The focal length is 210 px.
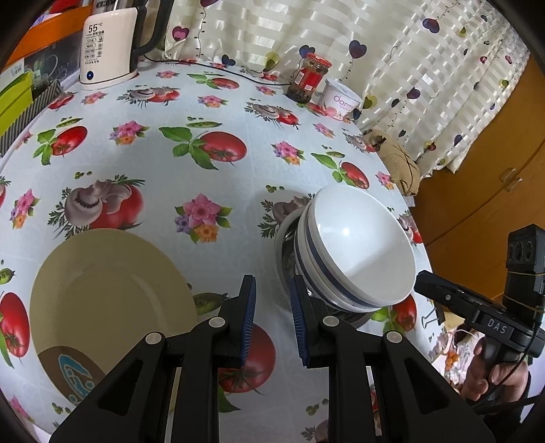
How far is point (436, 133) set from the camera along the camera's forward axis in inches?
25.66

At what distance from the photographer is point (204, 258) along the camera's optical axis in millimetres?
184

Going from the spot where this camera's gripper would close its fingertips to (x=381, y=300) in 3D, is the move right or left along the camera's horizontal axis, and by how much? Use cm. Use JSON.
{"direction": "right", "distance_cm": 7.4}

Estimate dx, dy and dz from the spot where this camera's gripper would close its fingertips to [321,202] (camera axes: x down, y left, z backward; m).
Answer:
(-0.055, -0.039, -0.028)

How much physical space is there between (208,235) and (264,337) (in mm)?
109

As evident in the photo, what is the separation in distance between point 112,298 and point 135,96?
34.3 centimetres

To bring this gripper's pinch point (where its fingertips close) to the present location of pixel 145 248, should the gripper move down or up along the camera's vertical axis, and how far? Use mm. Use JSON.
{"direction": "up", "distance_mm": 20}

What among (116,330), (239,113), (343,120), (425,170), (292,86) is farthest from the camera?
(425,170)

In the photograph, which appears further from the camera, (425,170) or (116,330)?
(425,170)

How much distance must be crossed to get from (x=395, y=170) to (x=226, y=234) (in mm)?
660

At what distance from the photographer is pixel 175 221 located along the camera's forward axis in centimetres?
19.0

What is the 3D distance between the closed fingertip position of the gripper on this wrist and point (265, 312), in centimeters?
6.5

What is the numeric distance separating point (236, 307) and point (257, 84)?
0.538 meters

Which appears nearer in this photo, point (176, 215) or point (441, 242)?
point (176, 215)

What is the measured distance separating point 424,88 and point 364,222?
0.825 meters

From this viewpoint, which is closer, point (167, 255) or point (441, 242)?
point (167, 255)

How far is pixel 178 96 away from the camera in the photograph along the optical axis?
0.298 meters

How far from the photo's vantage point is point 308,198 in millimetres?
277

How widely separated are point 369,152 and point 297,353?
0.475m

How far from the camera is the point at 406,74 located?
44.3 cm

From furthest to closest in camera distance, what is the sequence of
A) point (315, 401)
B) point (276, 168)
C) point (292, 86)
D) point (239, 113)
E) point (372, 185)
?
point (292, 86) → point (372, 185) → point (239, 113) → point (276, 168) → point (315, 401)

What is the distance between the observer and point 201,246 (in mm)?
188

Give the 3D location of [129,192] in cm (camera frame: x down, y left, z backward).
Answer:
(-3.9, 14.9, -18.3)

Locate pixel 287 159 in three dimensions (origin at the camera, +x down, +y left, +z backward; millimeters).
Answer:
(-105, -25, -305)

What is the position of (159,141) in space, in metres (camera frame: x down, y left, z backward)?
(-0.115, 0.146, -0.231)

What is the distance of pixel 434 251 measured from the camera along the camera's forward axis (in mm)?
816

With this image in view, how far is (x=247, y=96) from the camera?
381 millimetres
